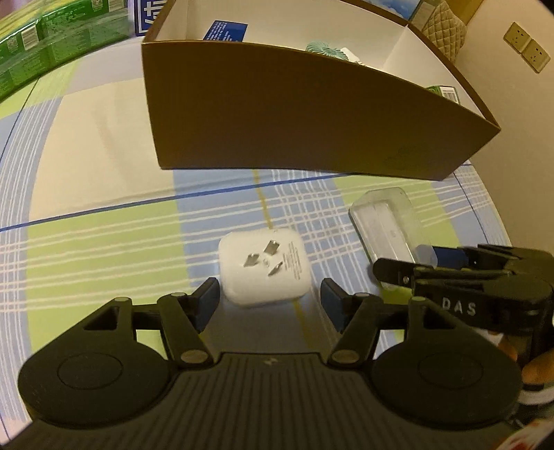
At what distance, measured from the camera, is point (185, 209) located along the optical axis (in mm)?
195

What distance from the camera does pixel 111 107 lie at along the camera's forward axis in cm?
21.9

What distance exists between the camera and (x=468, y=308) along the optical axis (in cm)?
9.6

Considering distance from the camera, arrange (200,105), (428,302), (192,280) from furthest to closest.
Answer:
(192,280), (200,105), (428,302)

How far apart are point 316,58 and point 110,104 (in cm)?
22.4

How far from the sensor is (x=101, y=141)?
200mm

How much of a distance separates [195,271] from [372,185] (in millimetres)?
192

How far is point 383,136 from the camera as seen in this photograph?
19.7 centimetres

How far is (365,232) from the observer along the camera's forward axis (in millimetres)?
213

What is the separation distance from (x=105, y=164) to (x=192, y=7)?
0.245 m

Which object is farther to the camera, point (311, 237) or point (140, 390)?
point (311, 237)

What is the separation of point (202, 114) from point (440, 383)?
0.179m

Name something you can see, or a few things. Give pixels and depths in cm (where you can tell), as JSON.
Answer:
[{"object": "clear box", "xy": [384, 221]}, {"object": "white plug charger", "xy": [264, 273], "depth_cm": 16.0}, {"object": "teal fan", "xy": [323, 48], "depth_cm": 29.6}]

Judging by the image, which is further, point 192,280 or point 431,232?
point 431,232

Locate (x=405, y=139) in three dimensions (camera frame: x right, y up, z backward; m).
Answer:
(0.121, 0.073, -0.203)

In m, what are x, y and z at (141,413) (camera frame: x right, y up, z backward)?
(-0.027, -0.040, -0.037)

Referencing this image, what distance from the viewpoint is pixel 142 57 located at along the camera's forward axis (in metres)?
0.106

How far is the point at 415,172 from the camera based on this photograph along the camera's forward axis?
0.859 feet
